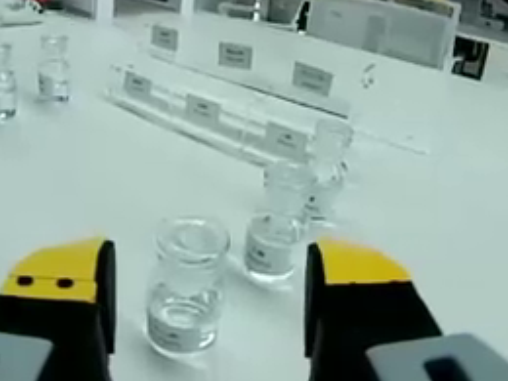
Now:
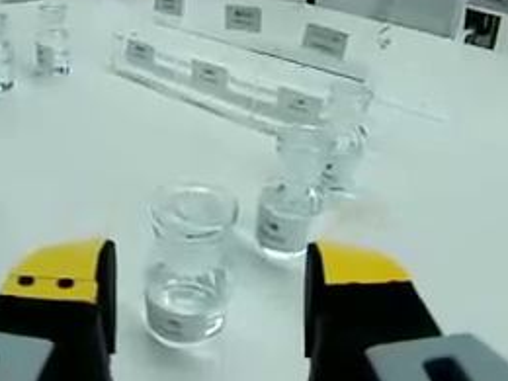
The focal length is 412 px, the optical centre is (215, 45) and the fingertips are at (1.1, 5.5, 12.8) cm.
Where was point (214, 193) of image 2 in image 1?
[209, 225]
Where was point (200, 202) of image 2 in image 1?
[198, 233]
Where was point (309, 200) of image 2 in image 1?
[292, 229]
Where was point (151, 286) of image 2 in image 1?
[152, 303]
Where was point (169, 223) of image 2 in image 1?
[170, 251]
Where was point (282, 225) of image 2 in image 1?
[267, 252]
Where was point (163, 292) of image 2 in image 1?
[162, 308]
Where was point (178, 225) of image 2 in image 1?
[178, 253]
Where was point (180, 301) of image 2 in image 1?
[177, 317]
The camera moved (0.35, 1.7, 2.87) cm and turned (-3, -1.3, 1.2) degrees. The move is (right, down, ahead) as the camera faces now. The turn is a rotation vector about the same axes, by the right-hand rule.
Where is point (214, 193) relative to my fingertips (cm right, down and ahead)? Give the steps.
In image 1: (209, 225)
Lens distortion: too large to triangulate
Depth by eye ≈ 17.8 cm
Right of the camera ≈ -0.1 cm
Down from the camera ≈ 6.7 cm
Offset = (right, down, depth) − fingertips = (-0.1, 6.7, 17.8) − (1.1, 5.5, 12.8) = (-1.2, 1.2, 5.0) cm
Is that point where the fingertips would close? no
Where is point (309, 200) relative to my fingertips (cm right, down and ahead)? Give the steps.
In image 1: (292, 229)
Lens distortion: too large to triangulate
Depth by eye ≈ 24.0 cm
Right of the camera ≈ 5.9 cm
Down from the camera ≈ 9.7 cm
Offset = (right, down, depth) − fingertips = (5.9, 9.7, 24.0) − (1.1, 5.5, 12.8) = (4.8, 4.2, 11.2) cm
Is that point where the fingertips would close? no
